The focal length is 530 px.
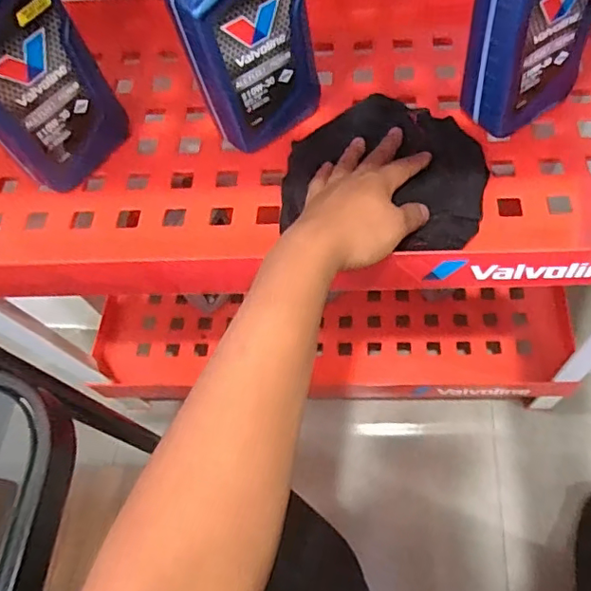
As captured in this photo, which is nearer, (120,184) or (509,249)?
(509,249)

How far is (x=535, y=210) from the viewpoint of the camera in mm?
450

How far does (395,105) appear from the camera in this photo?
504 mm

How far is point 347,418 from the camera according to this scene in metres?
0.82

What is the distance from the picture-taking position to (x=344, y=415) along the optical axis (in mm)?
822

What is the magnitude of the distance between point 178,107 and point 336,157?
0.19m

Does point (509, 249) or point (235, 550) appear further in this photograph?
point (509, 249)

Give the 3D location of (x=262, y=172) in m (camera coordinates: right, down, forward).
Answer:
(-0.030, -0.119, 0.516)

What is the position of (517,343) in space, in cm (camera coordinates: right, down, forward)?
(32.4, 7.0, 74.5)

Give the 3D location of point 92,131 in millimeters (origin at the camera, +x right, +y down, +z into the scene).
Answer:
(-187, -154, 518)

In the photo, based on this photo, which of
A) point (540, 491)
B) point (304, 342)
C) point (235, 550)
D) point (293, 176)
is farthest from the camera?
point (540, 491)

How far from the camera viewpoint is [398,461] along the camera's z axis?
31.55 inches

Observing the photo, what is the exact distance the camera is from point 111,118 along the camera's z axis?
532mm

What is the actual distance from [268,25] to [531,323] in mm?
555

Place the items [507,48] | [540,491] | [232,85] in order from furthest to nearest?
[540,491]
[232,85]
[507,48]

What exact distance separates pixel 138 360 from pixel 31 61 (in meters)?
0.50

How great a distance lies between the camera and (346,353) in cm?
79.7

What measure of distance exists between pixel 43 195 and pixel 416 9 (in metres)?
0.44

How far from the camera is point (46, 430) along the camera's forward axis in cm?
34.8

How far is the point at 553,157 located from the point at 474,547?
0.56m

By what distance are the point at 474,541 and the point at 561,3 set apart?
0.69m

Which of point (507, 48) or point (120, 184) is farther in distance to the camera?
point (120, 184)

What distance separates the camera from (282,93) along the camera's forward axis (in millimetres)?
489
